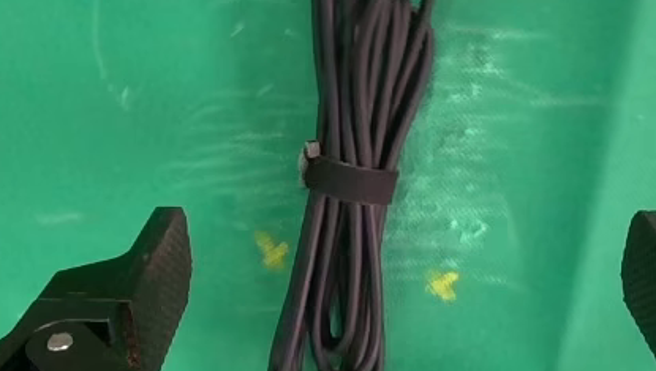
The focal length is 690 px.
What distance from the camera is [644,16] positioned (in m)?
0.22

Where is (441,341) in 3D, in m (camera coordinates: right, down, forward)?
(0.043, 0.058, 0.254)

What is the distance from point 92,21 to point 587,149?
0.596ft

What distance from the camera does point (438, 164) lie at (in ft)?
0.79

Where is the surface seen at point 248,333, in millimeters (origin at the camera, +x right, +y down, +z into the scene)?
(-30, 57, 268)

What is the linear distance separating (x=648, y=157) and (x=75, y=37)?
0.683 ft

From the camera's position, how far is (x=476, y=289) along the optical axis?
0.814 feet

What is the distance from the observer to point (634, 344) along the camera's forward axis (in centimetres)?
24.1

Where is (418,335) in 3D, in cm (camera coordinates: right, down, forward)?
(3.4, 5.6, 25.6)

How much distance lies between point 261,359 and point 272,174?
2.89 inches

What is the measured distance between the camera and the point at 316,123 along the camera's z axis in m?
0.23

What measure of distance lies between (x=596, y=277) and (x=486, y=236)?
0.137ft

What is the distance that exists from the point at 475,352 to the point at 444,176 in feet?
0.22

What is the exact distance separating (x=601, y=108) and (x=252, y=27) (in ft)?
0.41

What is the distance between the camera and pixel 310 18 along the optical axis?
240mm

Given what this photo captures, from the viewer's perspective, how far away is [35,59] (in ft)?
0.86

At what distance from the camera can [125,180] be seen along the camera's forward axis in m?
0.26

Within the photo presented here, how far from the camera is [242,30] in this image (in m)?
0.24
